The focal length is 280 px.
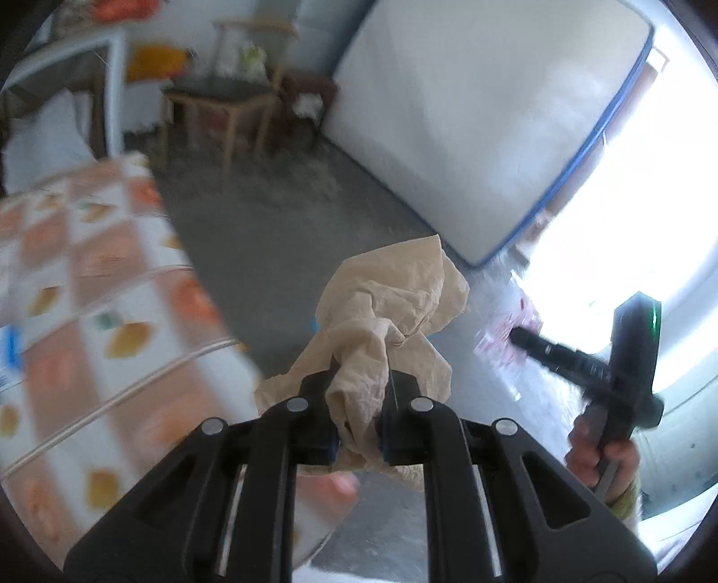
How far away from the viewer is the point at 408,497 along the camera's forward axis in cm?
58.1

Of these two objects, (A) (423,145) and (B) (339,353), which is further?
(A) (423,145)

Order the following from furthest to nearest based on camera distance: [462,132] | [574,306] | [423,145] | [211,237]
[574,306] → [423,145] → [462,132] → [211,237]

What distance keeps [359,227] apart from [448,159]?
0.576 meters

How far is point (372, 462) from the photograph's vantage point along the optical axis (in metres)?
0.081

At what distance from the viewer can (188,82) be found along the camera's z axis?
29.77 inches

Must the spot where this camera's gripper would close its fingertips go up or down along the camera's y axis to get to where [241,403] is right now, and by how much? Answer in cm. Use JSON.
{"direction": "down", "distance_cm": 5.9}

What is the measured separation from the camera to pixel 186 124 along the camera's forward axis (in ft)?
3.438

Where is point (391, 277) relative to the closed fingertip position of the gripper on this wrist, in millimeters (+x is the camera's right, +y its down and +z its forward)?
(15, -38, 2)

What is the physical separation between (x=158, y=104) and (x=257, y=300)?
1409mm

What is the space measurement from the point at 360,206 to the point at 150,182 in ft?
3.550

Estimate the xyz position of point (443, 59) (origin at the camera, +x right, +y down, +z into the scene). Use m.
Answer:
(0.421, -1.149, 1.003)

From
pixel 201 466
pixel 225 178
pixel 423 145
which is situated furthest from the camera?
pixel 423 145

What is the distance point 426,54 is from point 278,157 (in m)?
0.992

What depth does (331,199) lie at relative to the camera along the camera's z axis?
1251 millimetres

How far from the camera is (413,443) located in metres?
0.065

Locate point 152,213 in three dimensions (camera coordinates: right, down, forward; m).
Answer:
(-0.258, -0.088, 0.261)

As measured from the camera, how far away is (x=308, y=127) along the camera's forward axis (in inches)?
67.46

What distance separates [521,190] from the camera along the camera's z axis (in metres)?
1.054

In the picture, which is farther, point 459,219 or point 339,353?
point 459,219

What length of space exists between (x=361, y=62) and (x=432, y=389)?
1.848m

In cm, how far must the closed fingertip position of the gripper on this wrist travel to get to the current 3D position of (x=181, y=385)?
15.5

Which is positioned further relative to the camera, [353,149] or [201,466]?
[353,149]

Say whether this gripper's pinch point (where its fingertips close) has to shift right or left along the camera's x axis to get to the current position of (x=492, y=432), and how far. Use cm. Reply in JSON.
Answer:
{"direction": "right", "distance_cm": 3.7}

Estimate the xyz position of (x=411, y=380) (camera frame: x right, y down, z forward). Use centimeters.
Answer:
(1.8, 3.3, 9.0)

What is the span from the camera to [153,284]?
0.212 metres

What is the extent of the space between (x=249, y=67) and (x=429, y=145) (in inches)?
49.55
